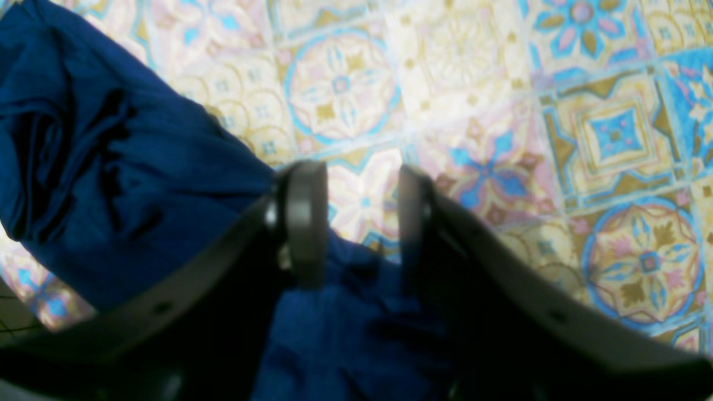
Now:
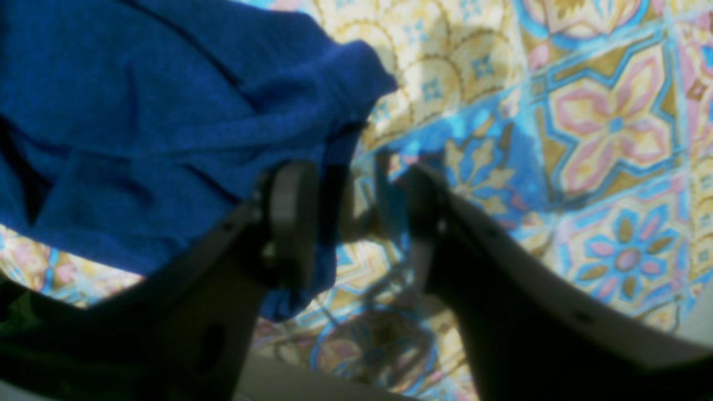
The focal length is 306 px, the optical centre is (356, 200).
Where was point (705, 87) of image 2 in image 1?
out of view
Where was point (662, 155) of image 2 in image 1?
out of view
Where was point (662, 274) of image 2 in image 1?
out of view
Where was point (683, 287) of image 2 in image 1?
out of view
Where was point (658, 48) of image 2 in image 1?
[699, 334]
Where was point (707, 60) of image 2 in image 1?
out of view
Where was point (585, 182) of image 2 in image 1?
out of view
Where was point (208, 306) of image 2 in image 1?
on the gripper
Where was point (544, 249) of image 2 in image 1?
out of view
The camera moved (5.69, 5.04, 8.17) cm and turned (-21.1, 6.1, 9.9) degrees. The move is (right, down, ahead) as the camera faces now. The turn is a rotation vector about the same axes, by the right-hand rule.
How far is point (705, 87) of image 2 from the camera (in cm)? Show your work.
In image 1: out of view, so can't triangulate
Estimated depth ~ 16.8 cm
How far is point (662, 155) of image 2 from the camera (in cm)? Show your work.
In image 1: out of view, so can't triangulate
Estimated depth ~ 18.0 cm
